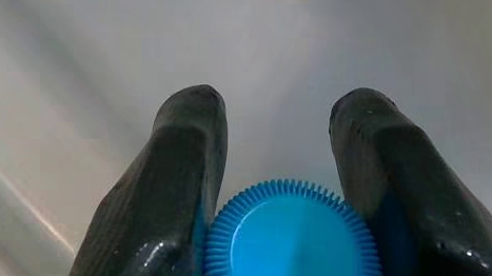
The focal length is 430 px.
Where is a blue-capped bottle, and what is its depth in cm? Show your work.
Pixel: (292, 262)
Opposite edges: (205, 260), (378, 260)
Size in pixels = 378 - 205 = 173 px
True size ≈ 2.7 cm
Distance from the camera = focal length × true size / size in pixels = 430 × 2.7 / 173 = 6.7 cm
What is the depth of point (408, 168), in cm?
6.7
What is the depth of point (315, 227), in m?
0.067
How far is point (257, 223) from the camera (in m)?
0.067
